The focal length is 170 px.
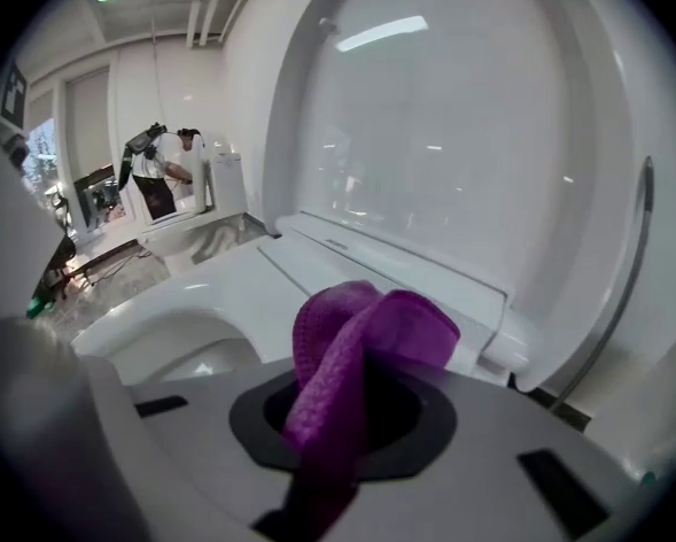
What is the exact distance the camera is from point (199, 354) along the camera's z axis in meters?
0.24

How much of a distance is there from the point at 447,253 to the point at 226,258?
12.16 inches

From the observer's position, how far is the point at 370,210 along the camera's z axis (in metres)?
0.20

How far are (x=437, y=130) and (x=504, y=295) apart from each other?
16.0 centimetres

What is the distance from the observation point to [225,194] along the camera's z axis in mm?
817

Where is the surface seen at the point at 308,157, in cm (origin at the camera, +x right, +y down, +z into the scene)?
(-5.1, -18.6, 25.3)

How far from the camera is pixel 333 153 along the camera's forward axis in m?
0.21

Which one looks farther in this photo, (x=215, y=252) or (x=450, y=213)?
(x=215, y=252)

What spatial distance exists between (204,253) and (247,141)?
1102mm

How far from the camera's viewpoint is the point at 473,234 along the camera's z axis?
0.13 metres

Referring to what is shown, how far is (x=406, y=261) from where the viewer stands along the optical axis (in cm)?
16.8

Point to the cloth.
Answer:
(354, 351)

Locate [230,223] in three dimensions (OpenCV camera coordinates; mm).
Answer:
(-721, -313, 1035)

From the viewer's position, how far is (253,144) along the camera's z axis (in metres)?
1.20

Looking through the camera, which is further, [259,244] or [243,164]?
[243,164]

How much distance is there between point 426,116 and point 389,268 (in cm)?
15.5

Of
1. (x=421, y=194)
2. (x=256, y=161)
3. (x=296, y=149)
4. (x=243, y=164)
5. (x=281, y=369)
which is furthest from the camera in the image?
(x=243, y=164)

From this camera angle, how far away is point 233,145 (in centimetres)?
158.3
